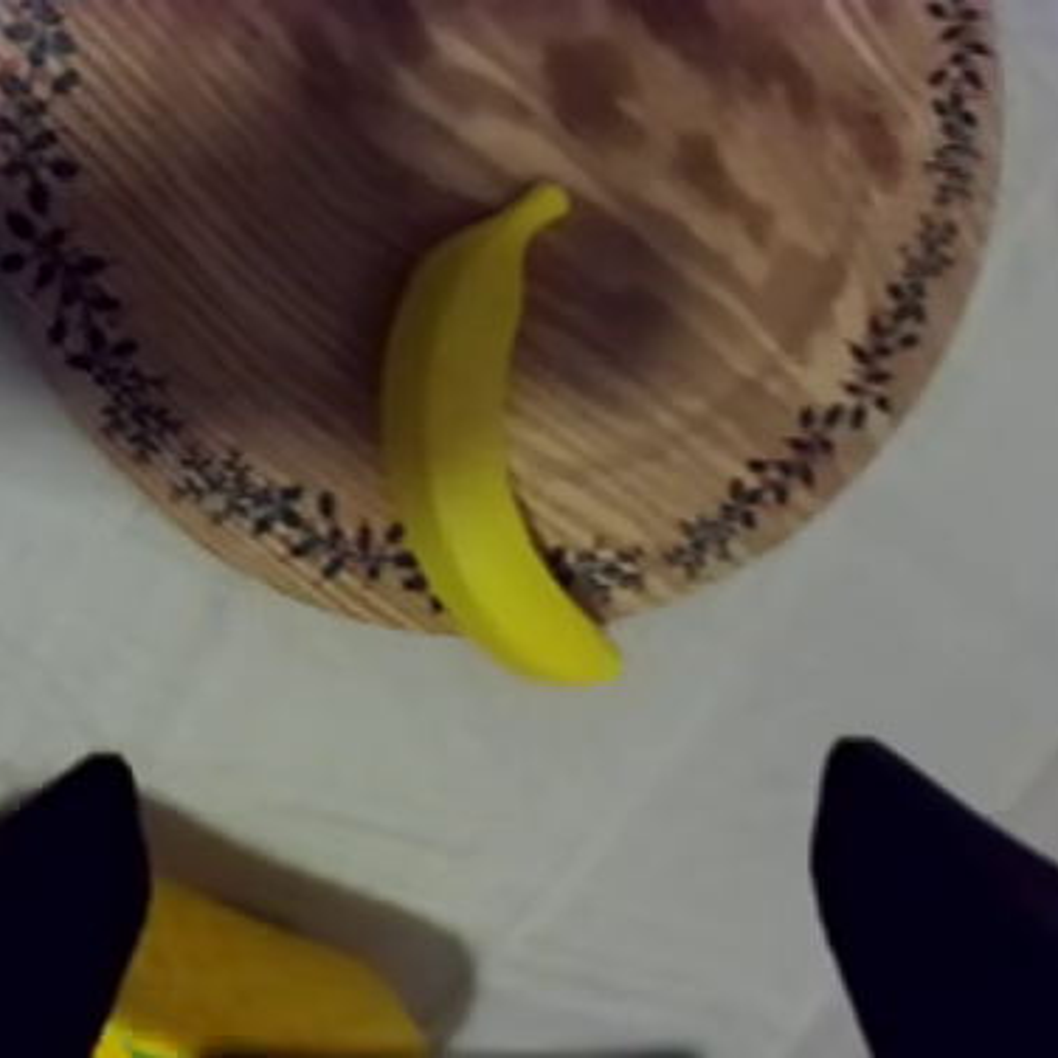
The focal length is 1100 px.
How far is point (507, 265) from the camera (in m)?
0.28
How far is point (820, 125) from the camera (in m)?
0.30
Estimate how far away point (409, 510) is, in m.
0.29
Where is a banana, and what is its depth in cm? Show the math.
Location: (516, 612)
Edge pixels: (464, 230), (515, 668)
Span in the image = √((515 − 464)² + (668 − 230)²) = 441 px
Physical span ≈ 12.0 cm
Depth = focal length × physical span / span in the image = 1100 × 12.0 / 441 = 29.9 cm
